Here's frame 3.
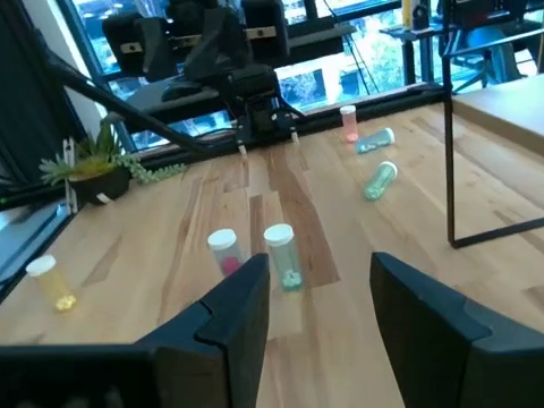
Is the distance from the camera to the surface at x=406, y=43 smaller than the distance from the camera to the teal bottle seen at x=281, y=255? Nope.
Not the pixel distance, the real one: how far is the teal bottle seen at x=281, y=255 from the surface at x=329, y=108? About 54.3 centimeters apart.
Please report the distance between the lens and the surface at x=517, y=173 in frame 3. It's about 43.5 centimeters away.
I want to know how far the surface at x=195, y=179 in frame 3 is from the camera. 66.7 centimeters or so.
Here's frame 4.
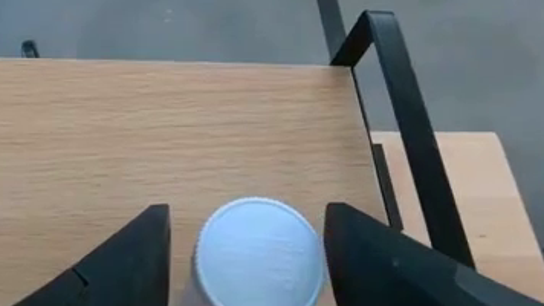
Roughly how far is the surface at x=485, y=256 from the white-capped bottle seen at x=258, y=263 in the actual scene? Roughly 31.0 centimeters in a straight line.
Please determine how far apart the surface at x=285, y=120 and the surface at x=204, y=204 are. Around 4.7 centimeters.
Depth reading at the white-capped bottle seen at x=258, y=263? 9.3 centimeters.
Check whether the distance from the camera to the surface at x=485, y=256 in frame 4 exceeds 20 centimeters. Yep.
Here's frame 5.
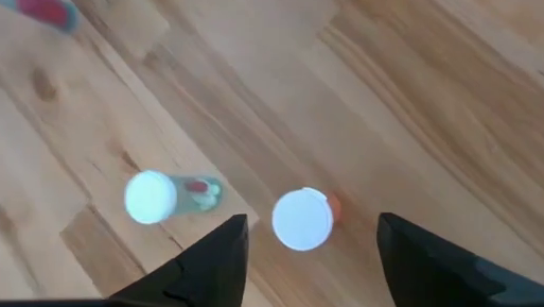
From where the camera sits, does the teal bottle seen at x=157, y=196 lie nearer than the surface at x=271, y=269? Yep.
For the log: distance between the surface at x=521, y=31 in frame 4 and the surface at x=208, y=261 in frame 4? I'd say 190.7 centimeters.
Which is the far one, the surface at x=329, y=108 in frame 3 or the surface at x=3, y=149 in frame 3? The surface at x=3, y=149 in frame 3, it's more distant.
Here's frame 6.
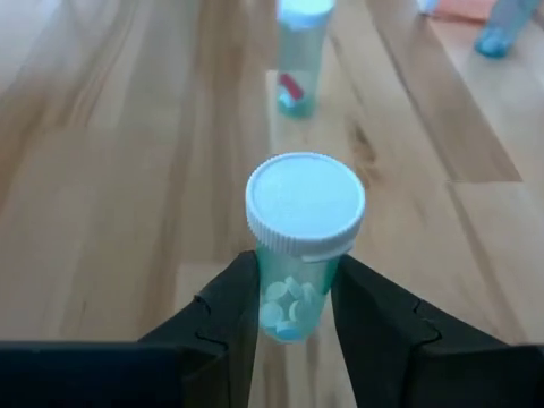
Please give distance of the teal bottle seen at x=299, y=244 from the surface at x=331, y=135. 14.6 centimeters or so.
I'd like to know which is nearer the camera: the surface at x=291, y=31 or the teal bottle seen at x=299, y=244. I'd say the teal bottle seen at x=299, y=244.
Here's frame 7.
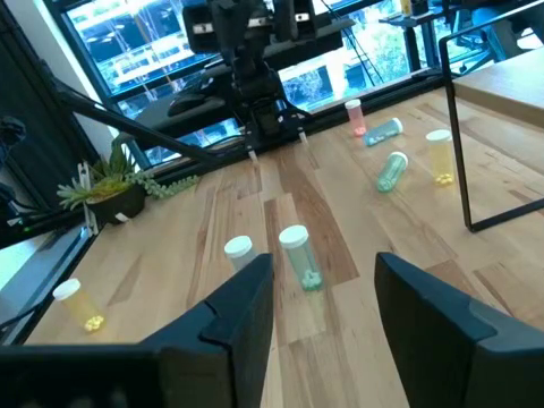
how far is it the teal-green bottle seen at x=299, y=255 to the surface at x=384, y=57 That's roughly 337.0 centimeters.
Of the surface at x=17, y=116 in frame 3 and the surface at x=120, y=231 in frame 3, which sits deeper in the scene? The surface at x=17, y=116 in frame 3, by depth.
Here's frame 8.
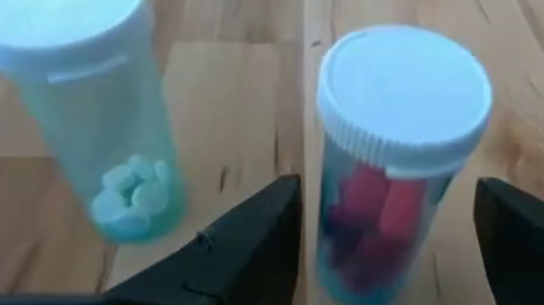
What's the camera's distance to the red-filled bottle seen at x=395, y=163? Its depth is about 6.7 centimeters.
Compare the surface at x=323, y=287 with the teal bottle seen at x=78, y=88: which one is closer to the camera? That would be the teal bottle seen at x=78, y=88.
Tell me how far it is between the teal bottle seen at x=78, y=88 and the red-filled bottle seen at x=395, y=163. Close to 5.1 centimeters.
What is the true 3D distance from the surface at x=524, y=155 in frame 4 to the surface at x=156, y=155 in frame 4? ~152.9 centimeters
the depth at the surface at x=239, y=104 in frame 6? Somewhere near 22.4 centimeters.
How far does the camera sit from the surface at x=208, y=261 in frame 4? It's roughly 9.1 centimeters from the lens.
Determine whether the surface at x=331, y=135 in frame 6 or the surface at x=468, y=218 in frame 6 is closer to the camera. Looks like the surface at x=468, y=218 in frame 6.
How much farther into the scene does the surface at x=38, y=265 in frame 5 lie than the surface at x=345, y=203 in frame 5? Around 6.9 centimeters deeper.
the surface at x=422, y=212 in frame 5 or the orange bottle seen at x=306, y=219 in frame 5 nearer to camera That's the orange bottle seen at x=306, y=219 in frame 5.
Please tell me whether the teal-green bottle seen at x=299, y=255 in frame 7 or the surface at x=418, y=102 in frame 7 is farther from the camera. That's the surface at x=418, y=102 in frame 7.
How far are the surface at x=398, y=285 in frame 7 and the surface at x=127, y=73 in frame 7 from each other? approx 379.6 centimeters
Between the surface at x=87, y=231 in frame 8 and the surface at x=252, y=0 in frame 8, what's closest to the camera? The surface at x=87, y=231 in frame 8 is the nearer one.
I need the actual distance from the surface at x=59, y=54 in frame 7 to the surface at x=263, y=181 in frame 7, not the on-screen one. About 328.9 centimeters.
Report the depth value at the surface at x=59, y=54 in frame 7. Close to 314.1 centimeters.
